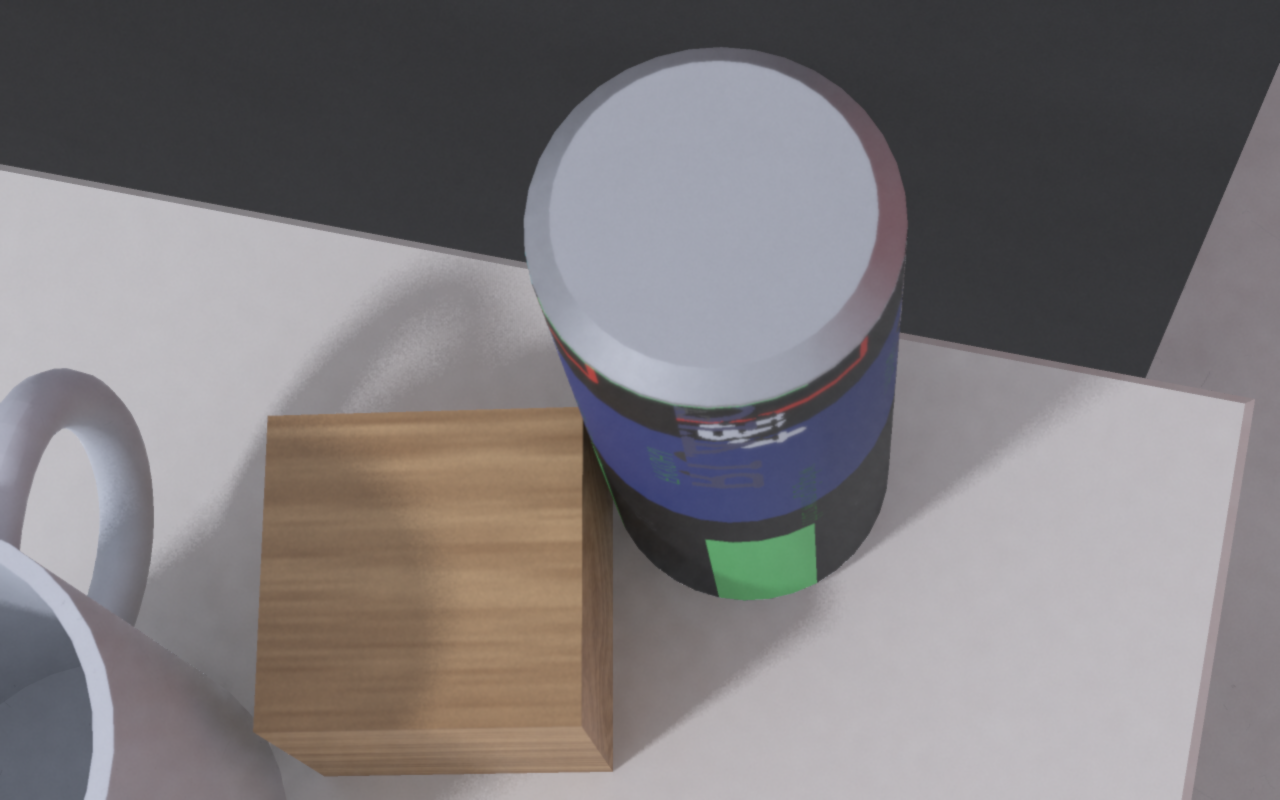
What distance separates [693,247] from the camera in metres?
0.308

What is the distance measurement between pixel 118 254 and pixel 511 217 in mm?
406

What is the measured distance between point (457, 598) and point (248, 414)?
90 millimetres

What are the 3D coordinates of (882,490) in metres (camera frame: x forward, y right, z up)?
(0.415, 0.044, -0.017)

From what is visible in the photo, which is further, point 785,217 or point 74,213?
point 74,213

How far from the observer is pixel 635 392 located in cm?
30.8

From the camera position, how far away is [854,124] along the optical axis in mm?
312

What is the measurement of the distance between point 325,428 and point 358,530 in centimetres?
1.9

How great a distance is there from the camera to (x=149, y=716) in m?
0.343

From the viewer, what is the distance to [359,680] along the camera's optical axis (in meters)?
0.376

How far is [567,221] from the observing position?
311 millimetres

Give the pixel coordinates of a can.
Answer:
[727, 311]

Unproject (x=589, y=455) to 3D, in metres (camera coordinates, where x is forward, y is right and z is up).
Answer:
(0.396, -0.009, -0.010)

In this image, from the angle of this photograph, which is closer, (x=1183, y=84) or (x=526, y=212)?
(x=526, y=212)

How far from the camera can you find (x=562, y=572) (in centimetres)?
37.8

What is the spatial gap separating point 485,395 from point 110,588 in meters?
0.082

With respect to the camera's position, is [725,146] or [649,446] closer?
[725,146]

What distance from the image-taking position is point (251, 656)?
0.435m
